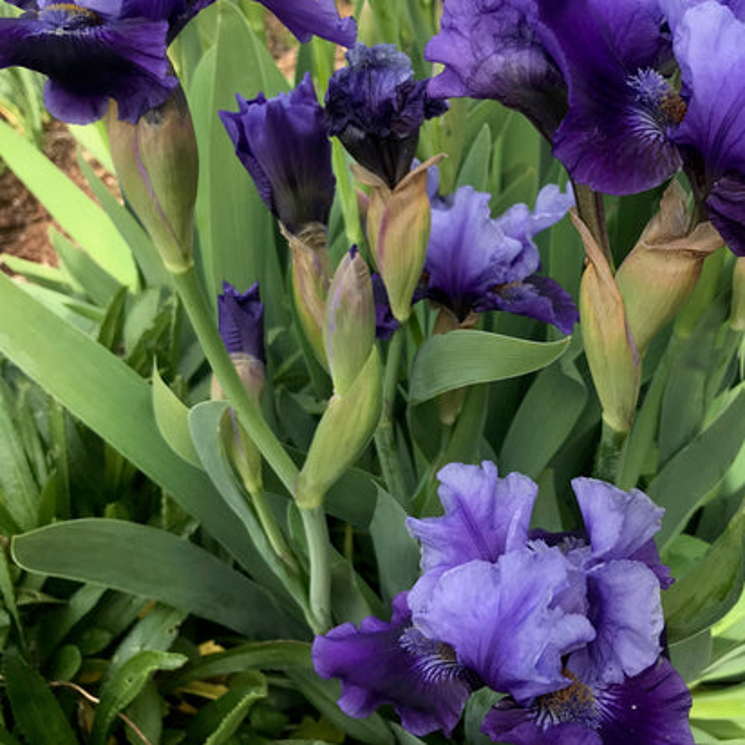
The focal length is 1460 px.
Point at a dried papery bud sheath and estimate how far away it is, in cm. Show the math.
Position in the image: (606, 337)
Edge pixels: (574, 212), (624, 433)
Span in the image = √((624 - 574)² + (433 - 212)²) = 227 px
Physical span ≈ 6.3 cm
Distance = focal length · physical span / span in the image = 1460 · 6.3 / 227 = 40.5 cm
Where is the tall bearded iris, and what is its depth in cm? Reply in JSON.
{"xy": [537, 641], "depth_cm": 38.5}
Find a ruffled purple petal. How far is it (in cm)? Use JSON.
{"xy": [619, 740], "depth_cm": 41.1}
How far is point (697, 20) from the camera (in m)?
0.33
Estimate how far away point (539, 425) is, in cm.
53.7
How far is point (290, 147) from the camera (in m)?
0.42
